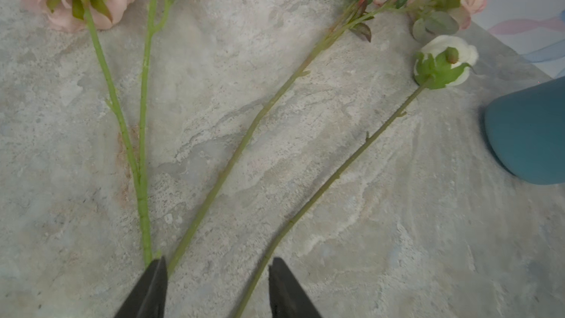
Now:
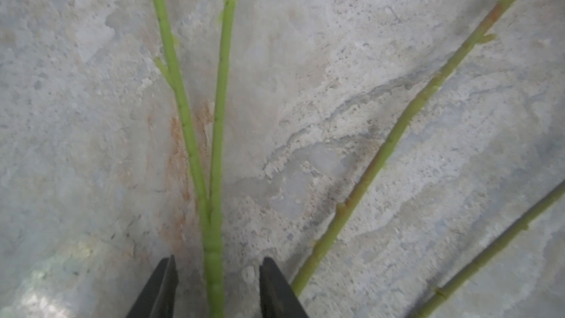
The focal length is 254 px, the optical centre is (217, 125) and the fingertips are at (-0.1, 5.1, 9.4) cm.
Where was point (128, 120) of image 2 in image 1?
[92, 135]
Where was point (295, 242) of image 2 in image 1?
[197, 197]
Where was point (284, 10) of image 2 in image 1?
[183, 68]
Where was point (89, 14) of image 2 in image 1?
[68, 80]
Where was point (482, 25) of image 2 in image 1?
[302, 65]
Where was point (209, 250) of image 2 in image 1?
[140, 199]
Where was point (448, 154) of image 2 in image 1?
[293, 141]
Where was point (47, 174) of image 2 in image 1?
[44, 168]
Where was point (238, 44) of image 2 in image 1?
[156, 89]
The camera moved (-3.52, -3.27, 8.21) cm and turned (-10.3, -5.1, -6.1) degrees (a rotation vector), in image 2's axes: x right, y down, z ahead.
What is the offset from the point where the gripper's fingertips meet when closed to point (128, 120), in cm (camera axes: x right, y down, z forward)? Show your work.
Match in image 1: (92, 135)
Lens distortion: small
Without the rotation = (92, 135) rotated by (10.3, 5.1, 6.1) degrees = (120, 78)
Disparity in y = 78 - 120 = -42 px
Pixels from centre = 78 - 125 = -47 px
Depth = (focal length × move down - pixels from centre × move ahead) / disparity = (254 × (-3.27) - (-47) × 8.21) / (-42) = (-830.58 - (-385.87)) / (-42) = -444.71 / (-42) = 10.6 cm
Right of the camera = (x - centre x) × depth / focal length = (128 - 217) × 10.6 / 254 = -3.7 cm
Down from the camera = (y - centre y) × depth / focal length = (120 - 125) × 10.6 / 254 = -0.2 cm
Offset = (right, down, depth) - fingertips = (-3.7, -0.2, 10.6) - (-0.1, 5.1, 9.4) = (-3.6, -5.3, 1.2) cm
Between the fingers? no
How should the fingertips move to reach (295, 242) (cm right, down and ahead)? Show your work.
Match in image 1: (197, 197)
Lens distortion: small
Without the rotation = (197, 197) rotated by (10.3, 5.1, 6.1) degrees = (215, 148)
Disparity in y = 148 - 242 = -94 px
Pixels from centre = 148 - 125 = 23 px
Depth = (focal length × move down - pixels from centre × move ahead) / disparity = (254 × (-3.27) - 23 × 8.21) / (-94) = (-830.58 - 188.83) / (-94) = -1019.41 / (-94) = 10.8 cm
Right of the camera ≈ 3.4 cm
Down from the camera ≈ 4.7 cm
Offset = (right, down, depth) - fingertips = (3.4, 4.7, 10.8) - (-0.1, 5.1, 9.4) = (3.5, -0.4, 1.4) cm
Between the fingers? maybe
